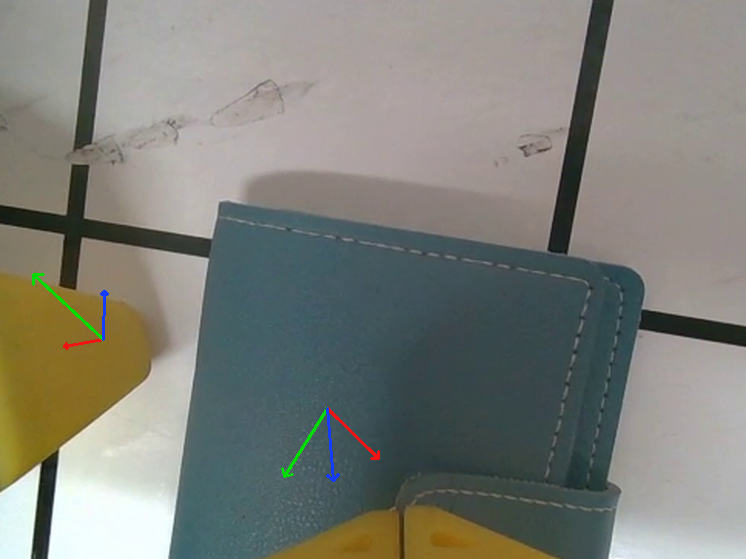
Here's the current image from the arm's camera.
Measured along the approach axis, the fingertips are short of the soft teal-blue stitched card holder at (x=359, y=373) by 28 mm.
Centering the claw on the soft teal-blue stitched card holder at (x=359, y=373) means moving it 8 mm left and 13 mm up.
